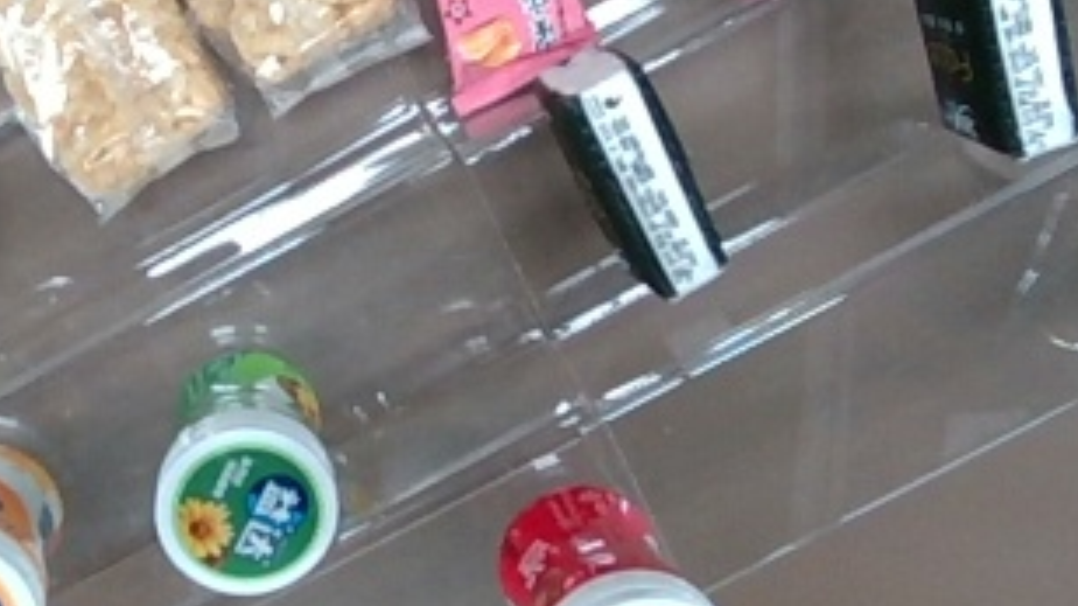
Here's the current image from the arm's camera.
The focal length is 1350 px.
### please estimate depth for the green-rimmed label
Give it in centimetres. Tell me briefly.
The camera sees the green-rimmed label at a depth of 40.4 cm.

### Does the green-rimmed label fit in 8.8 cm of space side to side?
yes

